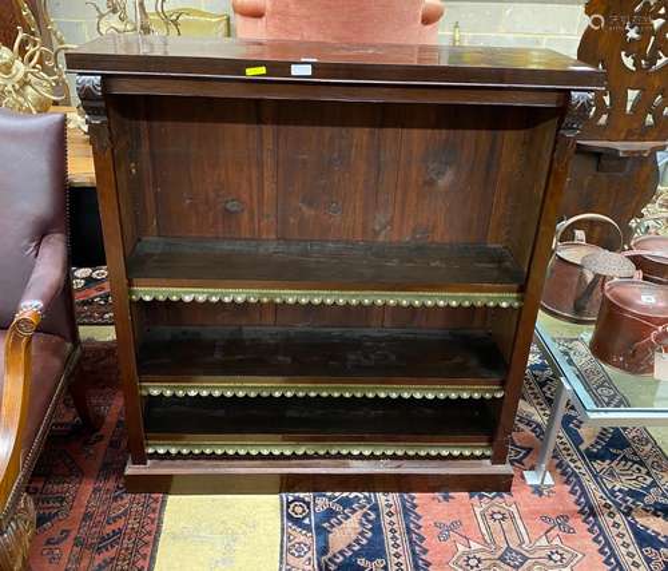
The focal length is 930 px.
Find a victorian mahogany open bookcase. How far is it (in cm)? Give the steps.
Location: (323, 253)
Edges: (127, 417), (564, 56)
Size in the image = sqrt((564 - 127)^2 + (417 - 56)^2) = 567 px
True size ≈ 142.2 cm
Depth = focal length * true size / size in the image = 930 * 142.2 / 567 = 233.2 cm
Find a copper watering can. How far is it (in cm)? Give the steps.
Location: (581, 272)
Edges: (563, 317), (604, 217)
Size in the image = sqrt((604 - 563)^2 + (317 - 217)^2) = 108 px
True size ≈ 30.0 cm
Depth = focal length * true size / size in the image = 930 * 30.0 / 108 = 258.3 cm
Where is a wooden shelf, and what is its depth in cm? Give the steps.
Location: (322, 265)
Edges: (127, 262), (523, 273)
Size in the image = sqrt((523 - 127)^2 + (273 - 262)^2) = 396 px
True size ≈ 97.5 cm
Depth = focal length * true size / size in the image = 930 * 97.5 / 396 = 229.0 cm
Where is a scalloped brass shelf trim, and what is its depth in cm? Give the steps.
Location: (327, 297)
Edges: (130, 294), (520, 300)
Size in the image = sqrt((520 - 130)^2 + (300 - 294)^2) = 390 px
True size ≈ 93.4 cm
Depth = focal length * true size / size in the image = 930 * 93.4 / 390 = 222.7 cm
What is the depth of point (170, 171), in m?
2.291
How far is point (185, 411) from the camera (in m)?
2.515
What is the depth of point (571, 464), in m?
2.631
